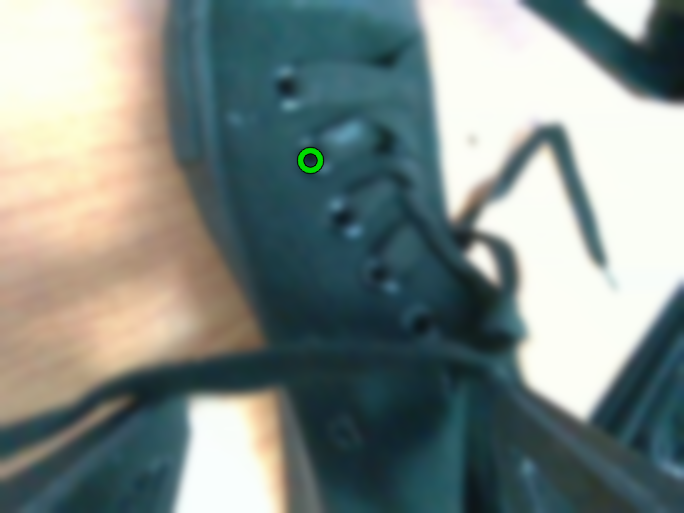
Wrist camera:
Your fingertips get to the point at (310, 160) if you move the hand 0.7 centimeters left, 5.1 centimeters up and 2.7 centimeters forward.
